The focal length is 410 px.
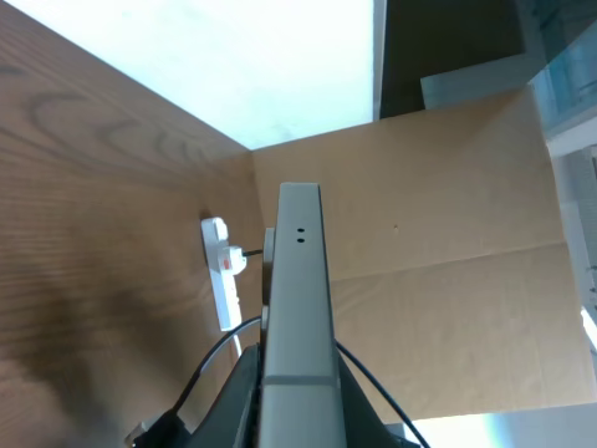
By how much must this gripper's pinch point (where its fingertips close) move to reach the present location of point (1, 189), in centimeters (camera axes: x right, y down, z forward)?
(-25.4, -6.3, 25.1)

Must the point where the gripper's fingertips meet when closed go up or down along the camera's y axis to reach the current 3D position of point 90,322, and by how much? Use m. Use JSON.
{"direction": "down", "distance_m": 0.068}

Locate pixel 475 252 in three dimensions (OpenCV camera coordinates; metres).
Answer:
(0.467, 0.074, 1.056)

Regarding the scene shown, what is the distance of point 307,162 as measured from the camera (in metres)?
1.152

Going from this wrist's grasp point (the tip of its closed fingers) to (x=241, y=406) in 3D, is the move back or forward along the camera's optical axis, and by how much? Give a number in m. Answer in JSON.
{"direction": "back", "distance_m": 0.024}

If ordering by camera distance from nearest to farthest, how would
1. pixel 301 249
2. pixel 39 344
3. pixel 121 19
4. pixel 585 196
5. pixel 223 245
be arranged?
pixel 301 249 < pixel 39 344 < pixel 121 19 < pixel 223 245 < pixel 585 196

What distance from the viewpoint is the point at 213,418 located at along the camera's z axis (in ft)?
0.210

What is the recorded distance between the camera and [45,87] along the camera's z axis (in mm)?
418

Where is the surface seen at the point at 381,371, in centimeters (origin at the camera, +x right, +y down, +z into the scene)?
(22.6, 40.2, 109.7)

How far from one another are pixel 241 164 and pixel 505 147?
0.694 metres

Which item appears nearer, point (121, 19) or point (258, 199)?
point (121, 19)

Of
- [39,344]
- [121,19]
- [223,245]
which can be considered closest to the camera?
[39,344]

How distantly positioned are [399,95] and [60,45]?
2.893 ft

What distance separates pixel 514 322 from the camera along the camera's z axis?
103.2cm

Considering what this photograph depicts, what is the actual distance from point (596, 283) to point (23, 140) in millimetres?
3885

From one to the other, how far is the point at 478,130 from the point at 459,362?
617mm

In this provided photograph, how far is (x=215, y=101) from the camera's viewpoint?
73.3 cm

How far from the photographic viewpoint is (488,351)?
41.09 inches

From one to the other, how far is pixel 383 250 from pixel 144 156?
0.709 metres

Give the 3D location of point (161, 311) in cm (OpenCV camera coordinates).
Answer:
(-18.9, 12.0, 55.7)

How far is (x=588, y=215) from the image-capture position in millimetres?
3142

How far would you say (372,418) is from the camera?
64 mm

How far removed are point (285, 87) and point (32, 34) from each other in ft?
1.252

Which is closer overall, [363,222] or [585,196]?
[363,222]

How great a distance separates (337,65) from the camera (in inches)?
25.42

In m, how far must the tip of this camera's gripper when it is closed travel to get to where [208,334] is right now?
0.634

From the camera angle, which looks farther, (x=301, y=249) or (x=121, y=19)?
(x=121, y=19)
